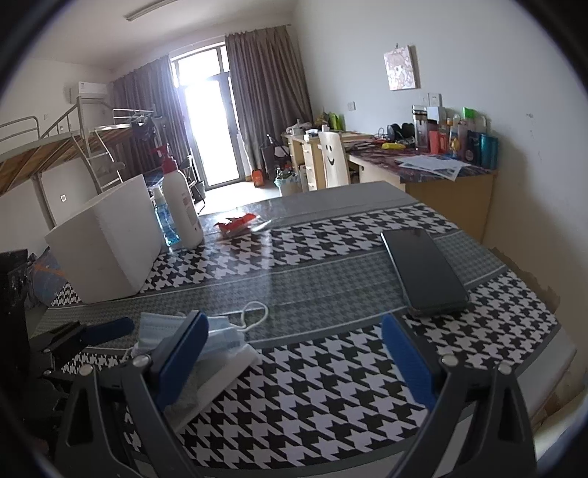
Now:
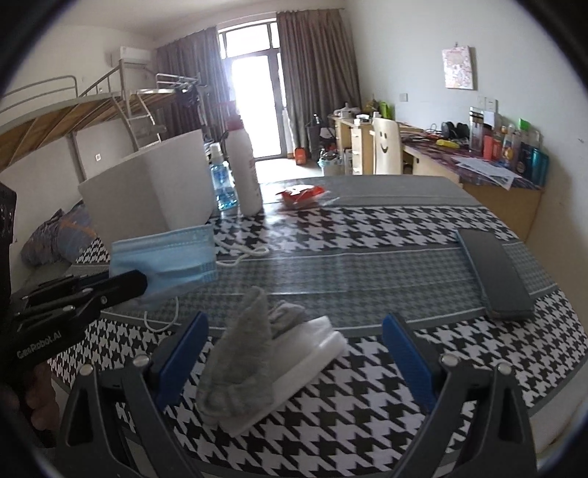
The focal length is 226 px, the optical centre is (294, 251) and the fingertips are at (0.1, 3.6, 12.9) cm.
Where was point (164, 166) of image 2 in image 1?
[112, 215]
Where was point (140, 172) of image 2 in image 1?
[92, 223]
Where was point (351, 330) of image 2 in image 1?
[265, 341]
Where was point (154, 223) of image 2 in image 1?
[110, 266]
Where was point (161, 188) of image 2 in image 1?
[111, 235]
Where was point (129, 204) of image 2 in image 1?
[87, 252]
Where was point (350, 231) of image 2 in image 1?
[275, 252]
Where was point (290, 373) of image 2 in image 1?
[210, 381]
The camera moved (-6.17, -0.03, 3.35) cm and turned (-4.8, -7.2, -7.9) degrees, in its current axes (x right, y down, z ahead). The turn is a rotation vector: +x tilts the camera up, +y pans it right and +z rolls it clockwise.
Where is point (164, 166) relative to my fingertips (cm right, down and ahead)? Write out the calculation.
In image 1: (112, 215)
Lens distortion: too large to triangulate
Depth ≈ 24.5 cm
Right of the camera ≈ -17.0 cm
Down from the camera ≈ -11.1 cm
Offset = (right, down, depth) - fingertips = (-17.0, -11.1, 24.5) - (0.1, 3.6, 12.9) = (-17.1, -14.7, 11.6) cm
Between the fingers? no
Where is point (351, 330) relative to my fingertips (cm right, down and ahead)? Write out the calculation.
In image 1: (265, 341)
Lens distortion: too large to triangulate
Depth ≈ 18.4 cm
Right of the camera ≈ 5.0 cm
Down from the camera ≈ 6.9 cm
Offset = (right, down, depth) - fingertips = (5.0, 6.9, 18.4) - (0.1, 3.6, 12.9) = (4.9, 3.3, 5.5) cm
Between the fingers? no
